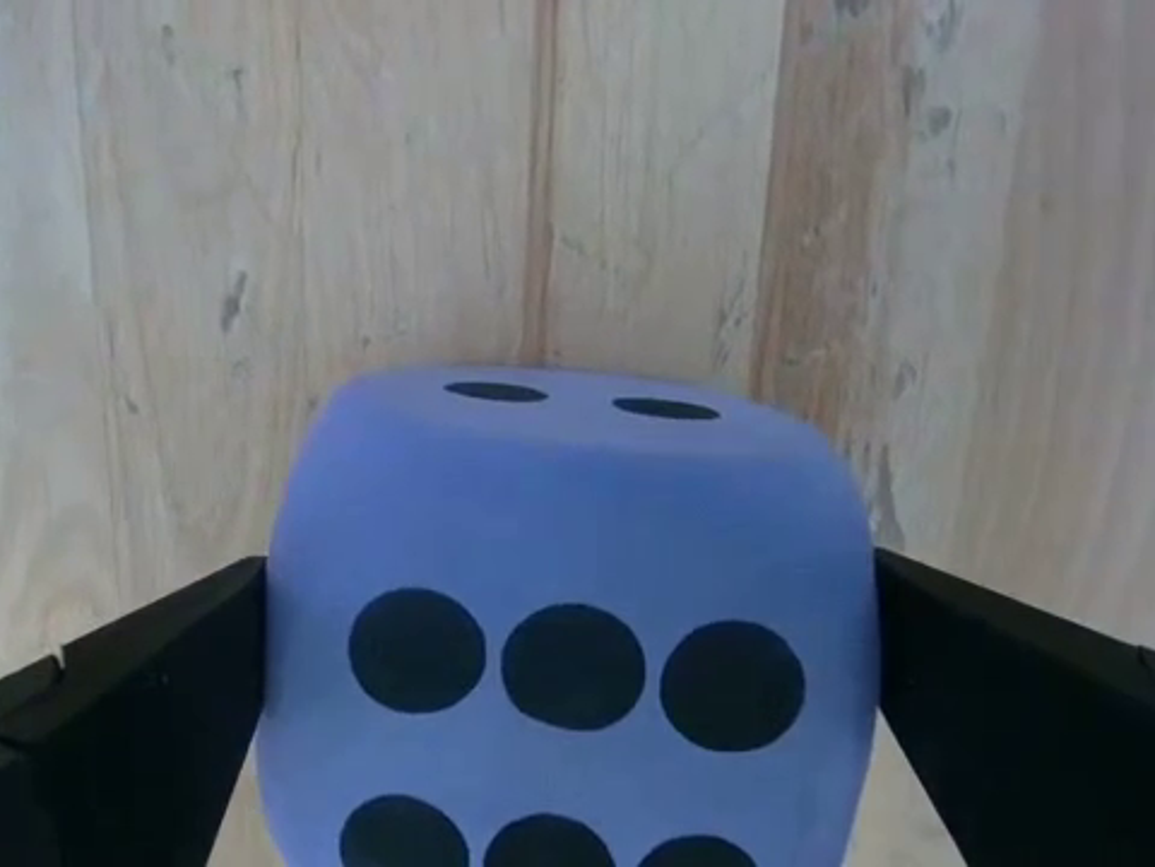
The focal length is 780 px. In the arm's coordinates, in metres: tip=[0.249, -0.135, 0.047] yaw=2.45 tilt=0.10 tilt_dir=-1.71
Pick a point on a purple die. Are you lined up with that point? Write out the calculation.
Purple die: at (569, 629)
Spot straight below the gripper: (559, 577)
Offset right in the picture ~ 0.000 m
Offset up in the picture ~ 0.003 m
Picture right, in the arm's axes = (cos(yaw), sin(yaw)) = (cos(2.45), sin(2.45)) = (-0.770, 0.638)
Picture up, in the arm's axes = (-sin(yaw), cos(yaw)) = (-0.638, -0.770)
Move = offset right * picture right + offset up * picture up = 0.000 * (-0.770, 0.638) + 0.003 * (-0.638, -0.770) = (-0.002, -0.002) m
New position = tip + move = (0.249, -0.135) + (-0.002, -0.002) = (0.247, -0.137) m
Distance to move = sqrt((-0.002)**2 + (-0.002)**2) = 0.003 m
Lined up (within 0.02 m)? 0.003 < 0.02, so yes
